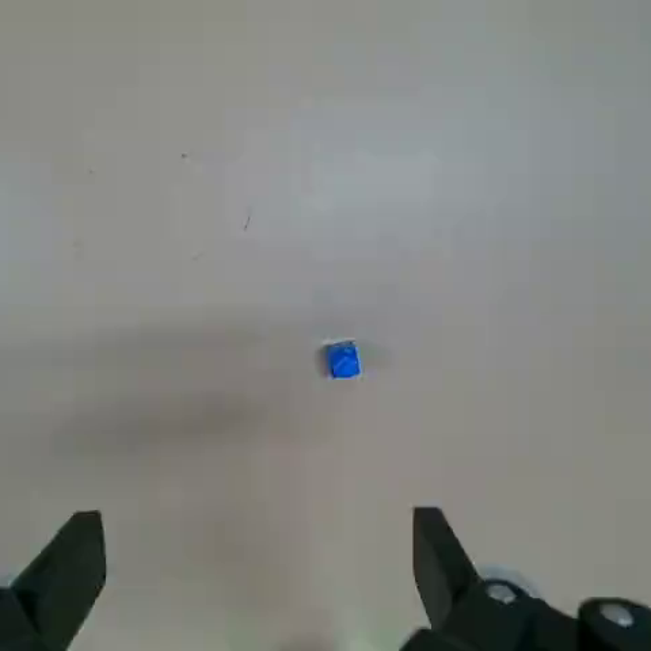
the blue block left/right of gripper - Right
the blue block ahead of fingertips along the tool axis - 424 mm
